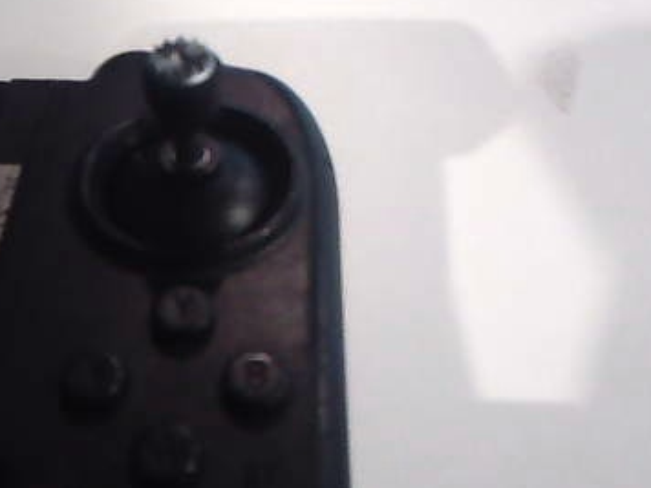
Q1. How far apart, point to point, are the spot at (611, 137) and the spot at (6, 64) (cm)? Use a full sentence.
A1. The actual distance between the spot at (611, 137) and the spot at (6, 64) is close to 12.3cm.

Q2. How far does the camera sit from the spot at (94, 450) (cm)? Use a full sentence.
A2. In this image, the depth of the spot at (94, 450) is roughly 8.2cm.

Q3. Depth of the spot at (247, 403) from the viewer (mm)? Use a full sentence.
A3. From where the picture was taken, the spot at (247, 403) is about 84mm away.

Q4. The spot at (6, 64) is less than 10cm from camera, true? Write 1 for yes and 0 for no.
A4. 0

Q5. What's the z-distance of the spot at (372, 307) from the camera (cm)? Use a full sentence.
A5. The range from the camera to the spot at (372, 307) is 14.4cm.

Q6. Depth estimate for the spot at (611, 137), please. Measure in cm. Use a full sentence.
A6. From the viewpoint of this photo, the spot at (611, 137) is 16.7cm away.

